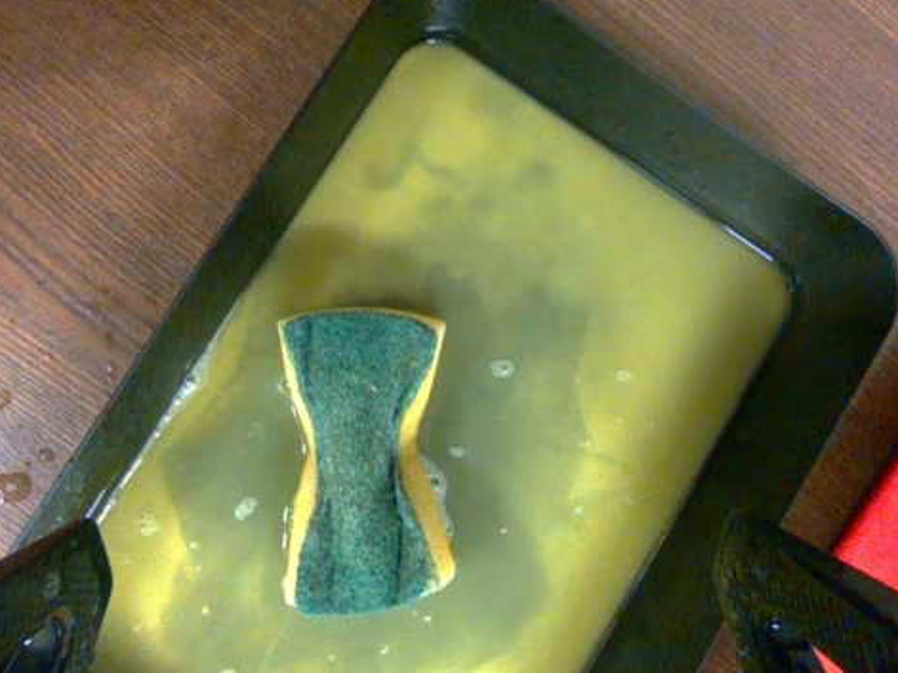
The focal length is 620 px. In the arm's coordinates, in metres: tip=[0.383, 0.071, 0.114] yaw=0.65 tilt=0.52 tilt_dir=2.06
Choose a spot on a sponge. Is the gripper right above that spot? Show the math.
Sponge: pixel (370, 559)
Going straight down, the gripper lands at: (385, 460)
Offset right in the picture ~ -0.003 m
Offset up in the picture ~ -0.029 m
Picture right, in the arm's axes = (cos(yaw), sin(yaw)) = (cos(0.65), sin(0.65)) = (0.796, 0.605)
Picture up, in the arm's axes = (-sin(yaw), cos(yaw)) = (-0.605, 0.796)
Move = offset right * picture right + offset up * picture up = -0.003 * (0.796, 0.605) + (-0.029) * (-0.605, 0.796) = (0.015, -0.025) m
New position = tip + move = (0.383, 0.071) + (0.015, -0.025) = (0.398, 0.046) m
Length of the move = sqrt(0.015**2 + (-0.025)**2) = 0.029 m
Lined up (within 0.02 m)? 0.029 >= 0.02, so no
